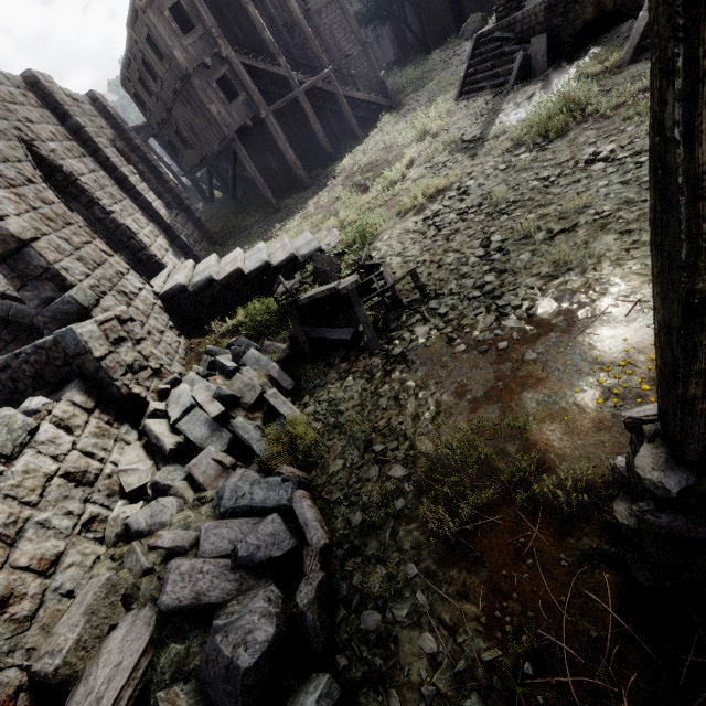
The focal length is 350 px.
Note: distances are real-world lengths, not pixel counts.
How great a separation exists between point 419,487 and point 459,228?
527 centimetres

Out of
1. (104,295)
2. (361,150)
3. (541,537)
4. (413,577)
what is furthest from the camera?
(361,150)

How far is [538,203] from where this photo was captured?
6.17 meters

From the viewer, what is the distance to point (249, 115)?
17.5 metres

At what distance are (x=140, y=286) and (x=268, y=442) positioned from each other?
6.49 metres

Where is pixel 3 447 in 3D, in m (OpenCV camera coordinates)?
(-3.97, 1.07, 4.02)

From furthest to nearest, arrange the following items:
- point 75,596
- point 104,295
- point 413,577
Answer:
point 104,295
point 75,596
point 413,577

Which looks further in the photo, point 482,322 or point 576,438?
point 482,322

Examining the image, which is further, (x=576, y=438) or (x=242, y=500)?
(x=242, y=500)

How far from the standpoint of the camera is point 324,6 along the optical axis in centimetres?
2059

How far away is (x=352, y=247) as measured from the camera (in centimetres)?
927

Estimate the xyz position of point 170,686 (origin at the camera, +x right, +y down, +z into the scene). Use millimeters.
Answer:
(-1464, 2675, 2830)

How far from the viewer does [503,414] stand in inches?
145

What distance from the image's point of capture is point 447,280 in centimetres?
596

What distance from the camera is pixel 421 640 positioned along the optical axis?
8.89 feet

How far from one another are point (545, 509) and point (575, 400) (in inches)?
43.7

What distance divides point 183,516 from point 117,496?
128cm

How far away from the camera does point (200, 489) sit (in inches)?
193

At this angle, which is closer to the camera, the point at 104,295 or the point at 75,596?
the point at 75,596

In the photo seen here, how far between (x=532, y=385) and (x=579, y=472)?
104 centimetres

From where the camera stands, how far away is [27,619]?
11.0 ft

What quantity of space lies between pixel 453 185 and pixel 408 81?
2160cm

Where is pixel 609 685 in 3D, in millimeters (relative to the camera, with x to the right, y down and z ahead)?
(1459, 1892, 2008)
